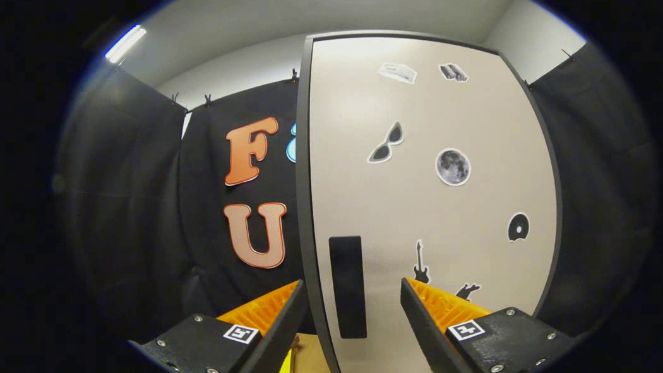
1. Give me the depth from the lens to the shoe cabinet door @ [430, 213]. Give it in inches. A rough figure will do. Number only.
9
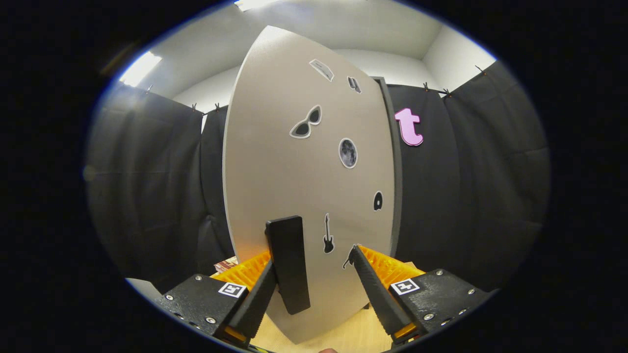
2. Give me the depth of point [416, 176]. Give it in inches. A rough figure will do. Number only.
32
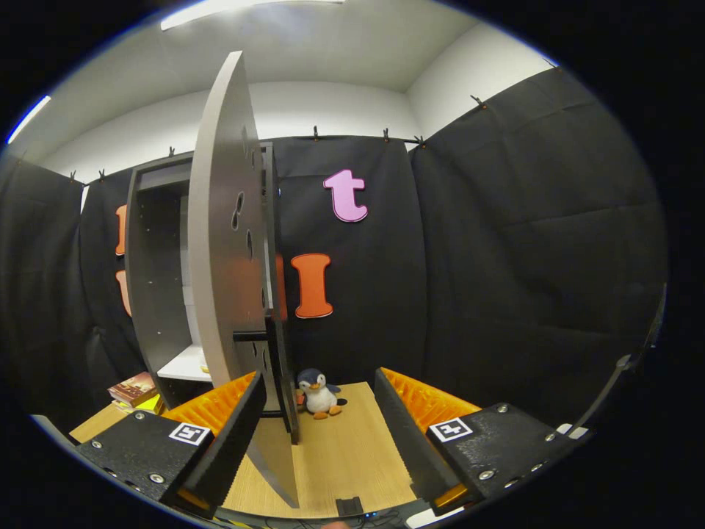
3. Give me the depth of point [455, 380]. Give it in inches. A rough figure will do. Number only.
35
